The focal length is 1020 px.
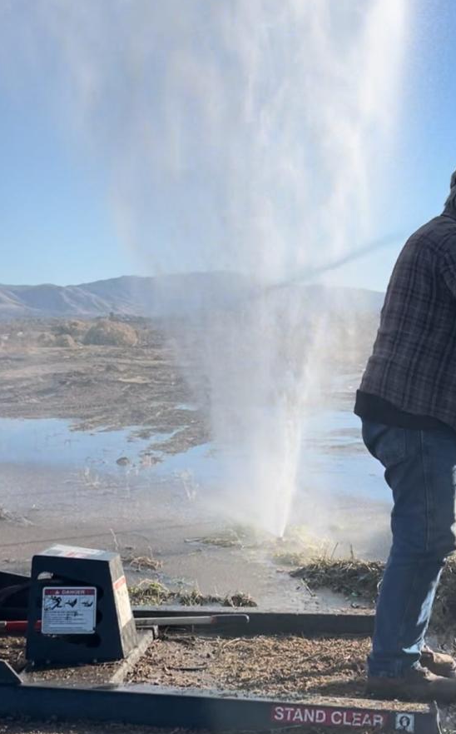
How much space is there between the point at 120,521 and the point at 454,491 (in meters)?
5.08

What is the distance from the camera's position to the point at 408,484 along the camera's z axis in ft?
12.1

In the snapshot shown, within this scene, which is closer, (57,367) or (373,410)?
(373,410)

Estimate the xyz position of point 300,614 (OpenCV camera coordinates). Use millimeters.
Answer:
(328, 1105, 4656)

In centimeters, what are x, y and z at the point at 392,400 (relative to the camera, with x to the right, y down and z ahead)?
(59, 12, 365)

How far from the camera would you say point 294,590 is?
6.36 meters

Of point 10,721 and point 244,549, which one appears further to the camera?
point 244,549

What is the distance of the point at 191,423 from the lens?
49.3 feet

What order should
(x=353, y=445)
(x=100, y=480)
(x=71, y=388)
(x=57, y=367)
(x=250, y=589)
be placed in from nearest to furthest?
1. (x=250, y=589)
2. (x=100, y=480)
3. (x=353, y=445)
4. (x=71, y=388)
5. (x=57, y=367)

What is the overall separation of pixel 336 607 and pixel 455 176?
3041 millimetres

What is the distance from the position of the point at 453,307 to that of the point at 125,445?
9.68 metres

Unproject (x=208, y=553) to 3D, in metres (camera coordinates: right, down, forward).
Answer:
(-0.14, 1.32, 7.35)

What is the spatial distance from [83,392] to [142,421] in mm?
4128

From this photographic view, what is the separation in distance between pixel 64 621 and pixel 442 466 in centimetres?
147

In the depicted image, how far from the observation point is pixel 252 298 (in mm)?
10451

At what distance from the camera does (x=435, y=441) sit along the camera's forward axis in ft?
12.0

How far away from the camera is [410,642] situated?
12.5 ft

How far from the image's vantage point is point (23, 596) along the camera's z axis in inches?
176

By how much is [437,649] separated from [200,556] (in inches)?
99.0

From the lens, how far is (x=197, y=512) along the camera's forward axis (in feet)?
28.7

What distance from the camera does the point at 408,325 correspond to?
362cm

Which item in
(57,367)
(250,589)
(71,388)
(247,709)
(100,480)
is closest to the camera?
(247,709)
